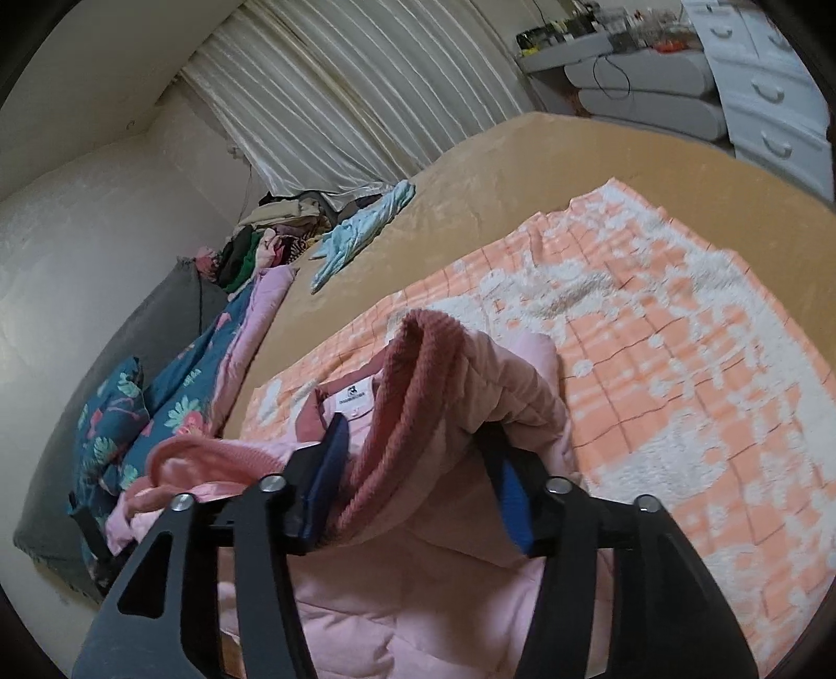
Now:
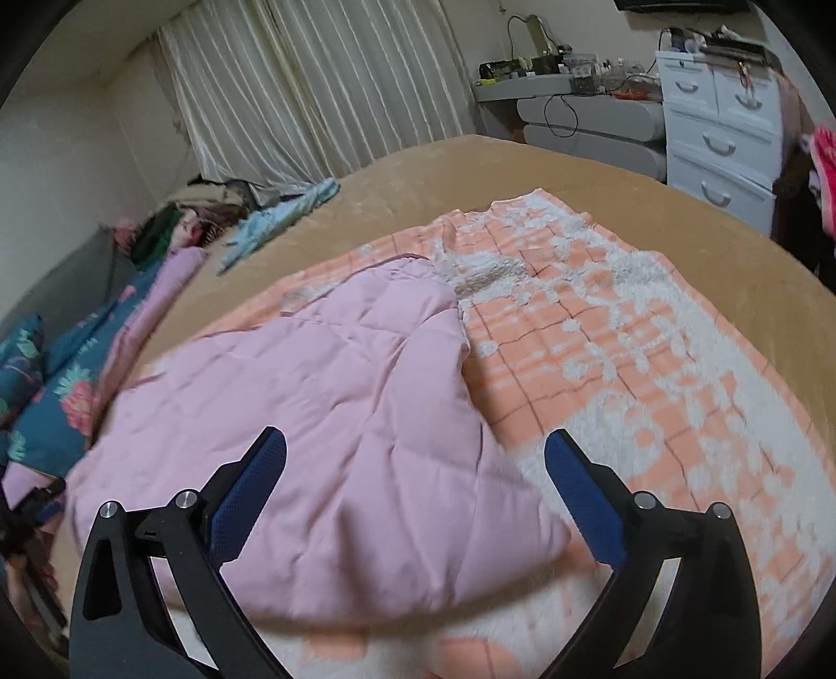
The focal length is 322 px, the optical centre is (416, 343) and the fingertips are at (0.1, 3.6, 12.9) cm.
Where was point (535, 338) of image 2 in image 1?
[625, 356]
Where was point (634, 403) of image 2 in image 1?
[707, 421]
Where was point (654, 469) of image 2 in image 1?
[717, 485]
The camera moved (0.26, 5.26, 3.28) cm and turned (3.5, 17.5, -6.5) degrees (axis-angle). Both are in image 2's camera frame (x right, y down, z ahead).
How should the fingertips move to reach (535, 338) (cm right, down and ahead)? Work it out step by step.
Match in image 1: (625, 356)
Lens distortion: too large to triangulate
Depth by eye ≈ 27.3 cm
Right of the camera ≈ 10.7 cm
Down from the camera ≈ -0.4 cm
Offset = (right, down, depth) − fingertips = (10.7, -0.4, 27.3) − (0.1, 3.6, 12.9) = (10.6, -4.0, 14.4) cm
If I closed now, would that point be between the fingertips? no
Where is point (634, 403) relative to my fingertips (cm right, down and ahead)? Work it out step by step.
Match in image 1: (707, 421)
Lens distortion: too large to triangulate
Depth by eye ≈ 19.1 cm
Right of the camera ≈ 15.8 cm
Down from the camera ≈ 4.4 cm
Offset = (right, down, depth) − fingertips = (15.8, 4.4, 19.1) − (0.1, 3.6, 12.9) = (15.7, 0.8, 6.2) cm
If I closed now, would that point be between the fingertips? no
